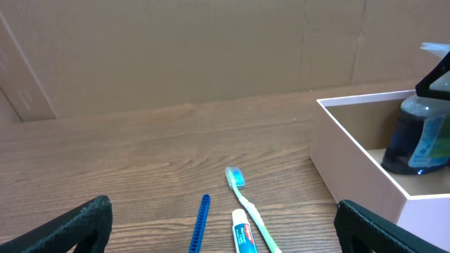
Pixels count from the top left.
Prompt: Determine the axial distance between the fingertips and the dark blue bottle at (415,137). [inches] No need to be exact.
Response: 7 in.

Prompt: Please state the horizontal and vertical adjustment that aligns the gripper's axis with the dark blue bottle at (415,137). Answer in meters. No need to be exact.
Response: Shift 0.24 m right and 0.07 m down.

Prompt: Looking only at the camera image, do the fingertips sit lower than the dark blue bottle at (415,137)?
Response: Yes.

